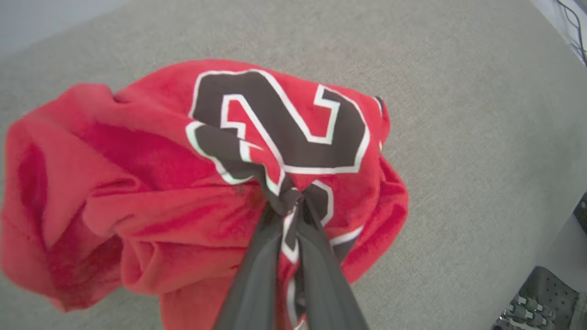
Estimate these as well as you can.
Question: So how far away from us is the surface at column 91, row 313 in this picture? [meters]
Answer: 0.144 m.

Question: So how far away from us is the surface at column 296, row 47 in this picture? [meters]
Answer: 0.226 m.

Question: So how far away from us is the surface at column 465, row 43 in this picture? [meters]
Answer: 0.273 m.

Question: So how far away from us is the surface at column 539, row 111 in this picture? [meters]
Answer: 0.269 m.

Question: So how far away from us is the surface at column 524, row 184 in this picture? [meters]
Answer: 0.236 m.

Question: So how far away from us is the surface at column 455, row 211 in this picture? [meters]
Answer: 0.209 m.

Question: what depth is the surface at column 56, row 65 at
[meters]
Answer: 0.203 m.

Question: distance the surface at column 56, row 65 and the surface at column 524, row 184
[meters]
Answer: 0.496 m.

